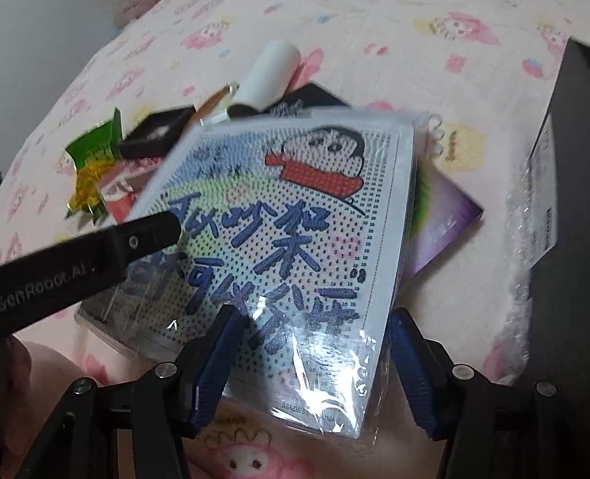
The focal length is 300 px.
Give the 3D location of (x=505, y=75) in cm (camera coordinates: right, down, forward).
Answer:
(19.0, -15.0, 20.0)

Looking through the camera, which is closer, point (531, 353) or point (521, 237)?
point (531, 353)

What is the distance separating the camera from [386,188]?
13.9 cm

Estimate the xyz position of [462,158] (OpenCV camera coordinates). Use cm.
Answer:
(11.4, -5.6, 18.1)

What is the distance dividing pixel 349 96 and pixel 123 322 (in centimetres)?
23.8

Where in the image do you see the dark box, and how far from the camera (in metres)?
(574, 216), 0.092 metres

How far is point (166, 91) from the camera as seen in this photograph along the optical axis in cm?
34.5

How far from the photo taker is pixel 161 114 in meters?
0.31

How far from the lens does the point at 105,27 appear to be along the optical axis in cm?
139.5

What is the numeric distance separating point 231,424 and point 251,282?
0.11 metres

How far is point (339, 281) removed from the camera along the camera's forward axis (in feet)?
0.40

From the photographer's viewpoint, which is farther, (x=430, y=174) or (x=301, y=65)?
(x=301, y=65)

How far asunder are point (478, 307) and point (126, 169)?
324 millimetres

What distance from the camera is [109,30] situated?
1432mm

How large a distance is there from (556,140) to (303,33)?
0.30 metres

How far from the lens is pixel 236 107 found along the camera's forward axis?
0.25 metres

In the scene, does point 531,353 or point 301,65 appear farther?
point 301,65

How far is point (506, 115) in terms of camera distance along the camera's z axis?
7.27 inches
